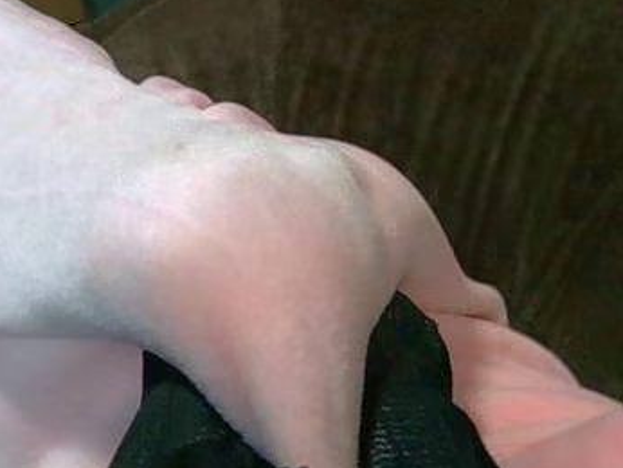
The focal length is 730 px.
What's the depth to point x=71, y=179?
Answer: 8.8 cm
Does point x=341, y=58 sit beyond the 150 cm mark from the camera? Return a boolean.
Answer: false
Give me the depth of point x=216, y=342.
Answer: 6.2 cm
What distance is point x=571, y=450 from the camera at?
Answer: 9.0 cm
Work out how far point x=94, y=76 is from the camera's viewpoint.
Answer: 13.2 cm
